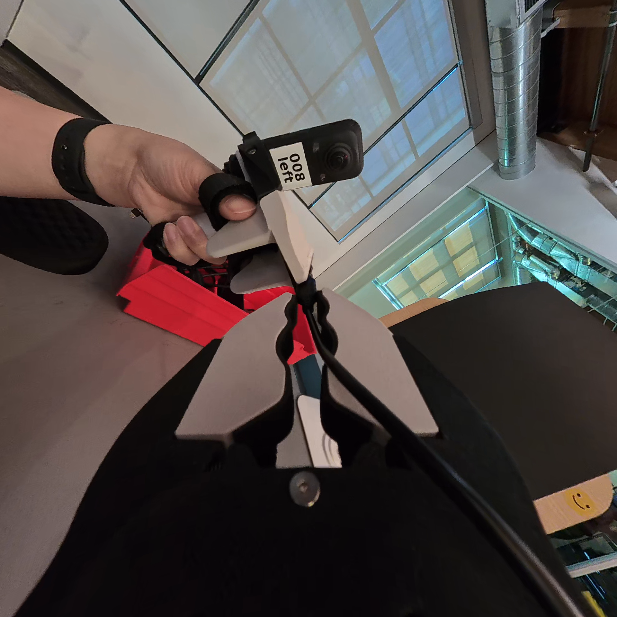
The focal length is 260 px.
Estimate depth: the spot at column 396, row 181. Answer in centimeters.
331.7 centimetres

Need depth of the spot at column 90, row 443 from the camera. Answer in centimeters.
22.8 centimetres

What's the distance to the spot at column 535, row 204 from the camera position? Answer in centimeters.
263.6 centimetres

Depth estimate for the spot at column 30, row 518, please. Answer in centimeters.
17.9 centimetres

